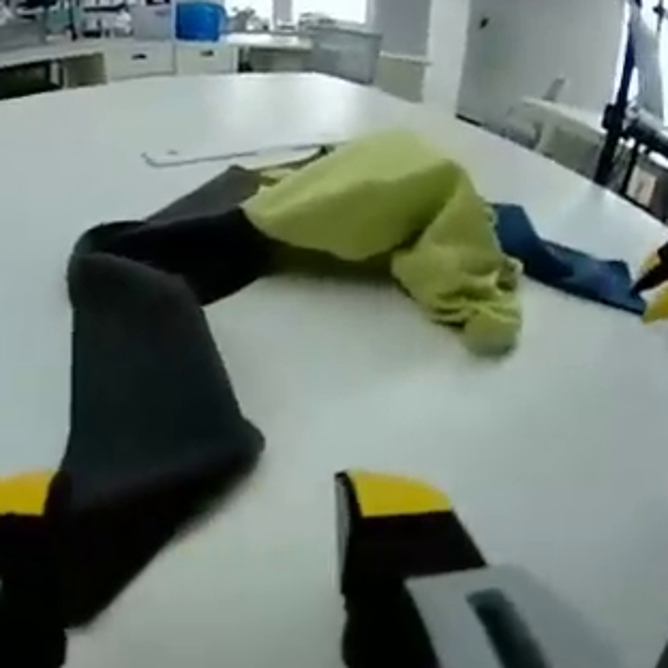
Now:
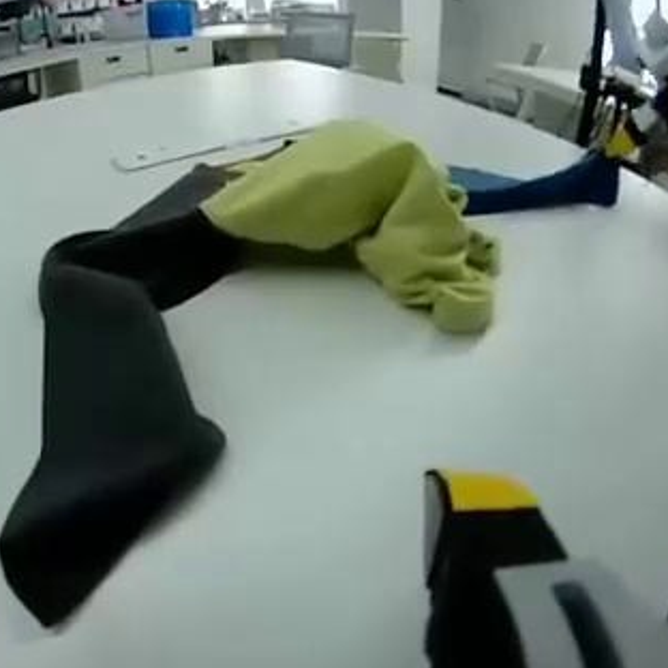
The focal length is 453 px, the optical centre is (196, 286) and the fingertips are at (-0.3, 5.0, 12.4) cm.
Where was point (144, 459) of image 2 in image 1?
[181, 457]
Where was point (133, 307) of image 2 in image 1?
[173, 301]
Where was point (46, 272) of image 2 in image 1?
[77, 259]
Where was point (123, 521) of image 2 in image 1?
[158, 519]
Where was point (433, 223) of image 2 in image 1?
[471, 242]
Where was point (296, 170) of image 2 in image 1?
[342, 176]
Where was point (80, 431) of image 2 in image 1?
[112, 425]
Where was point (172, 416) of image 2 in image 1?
[212, 415]
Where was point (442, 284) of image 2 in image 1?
[477, 303]
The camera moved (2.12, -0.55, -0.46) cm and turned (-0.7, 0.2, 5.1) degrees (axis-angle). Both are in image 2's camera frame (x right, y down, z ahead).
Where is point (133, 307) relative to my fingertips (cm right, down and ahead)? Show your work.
Match in image 1: (173, 301)
Lens distortion: small
Without the rotation = (173, 301) rotated by (0.7, -0.2, -5.1) degrees = (173, 298)
Parallax in x = 173 - 133 = 40 px
Pixels from centre = 173 - 196 = -23 px
Depth = (focal length * move right - pixels from centre * move ahead) / parallax = (453 * 2.12 - (-23) * (-0.46)) / 40 = (960.36 - 10.58) / 40 = 949.78 / 40 = 23.7 cm
Right of the camera = (x - centre x) * depth / focal length = (133 - 196) * 23.7 / 453 = -3.3 cm
Down from the camera = (y - centre y) * depth / focal length = (307 - 286) * 23.7 / 453 = 1.1 cm
Offset = (right, down, depth) - fingertips = (-3.3, 1.1, 23.7) - (-0.3, 5.0, 12.4) = (-3.0, -3.9, 11.3) cm
Between the fingers? no
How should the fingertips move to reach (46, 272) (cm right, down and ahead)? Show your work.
Match in image 1: (77, 259)
Lens distortion: too large to triangulate
Depth by eye ~ 28.5 cm
Right of the camera ~ -9.9 cm
Down from the camera ~ -0.9 cm
Offset = (right, down, depth) - fingertips = (-9.9, -0.9, 28.5) - (-0.3, 5.0, 12.4) = (-9.6, -5.9, 16.1) cm
Between the fingers? no
